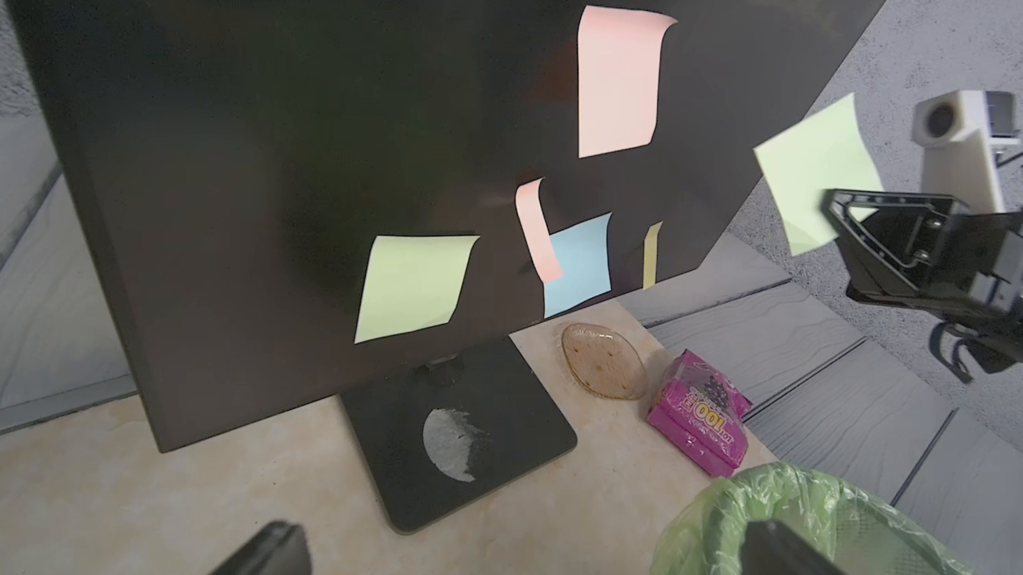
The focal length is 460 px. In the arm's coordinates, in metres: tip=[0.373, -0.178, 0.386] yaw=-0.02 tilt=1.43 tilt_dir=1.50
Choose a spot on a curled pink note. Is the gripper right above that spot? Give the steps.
Curled pink note: at (528, 192)
Spot straight below the gripper: below the picture
Offset right in the picture ≈ 0.035 m
Offset up in the picture ≈ 0.239 m
Picture right, in the arm's axes = (cos(yaw), sin(yaw)) = (cos(-0.02), sin(-0.02)) = (1.000, -0.020)
Picture up, in the arm's axes = (-sin(yaw), cos(yaw)) = (0.020, 1.000)
Move = offset right × picture right + offset up × picture up = 0.035 × (1.000, -0.020) + 0.239 × (0.020, 1.000) = (0.040, 0.238) m
Goal = tip + move = (0.373, -0.178) + (0.040, 0.238) = (0.413, 0.060) m
Distance to move = √(0.040² + 0.238²) = 0.241 m
Lined up (within 0.02 m)? 0.241 ≥ 0.02, so no
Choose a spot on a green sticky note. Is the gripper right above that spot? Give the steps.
Green sticky note: at (418, 267)
Spot straight below the gripper: below the picture
Offset right in the picture ≈ -0.023 m
Offset up in the picture ≈ 0.201 m
Picture right, in the arm's axes = (cos(yaw), sin(yaw)) = (cos(-0.02), sin(-0.02)) = (1.000, -0.020)
Picture up, in the arm's axes = (-sin(yaw), cos(yaw)) = (0.020, 1.000)
Move = offset right × picture right + offset up × picture up = -0.023 × (1.000, -0.020) + 0.201 × (0.020, 1.000) = (-0.019, 0.201) m
Goal = tip + move = (0.373, -0.178) + (-0.019, 0.201) = (0.354, 0.023) m
Distance to move = √((-0.019)² + 0.201²) = 0.202 m
Lined up (within 0.02 m)? 0.202 ≥ 0.02, so no
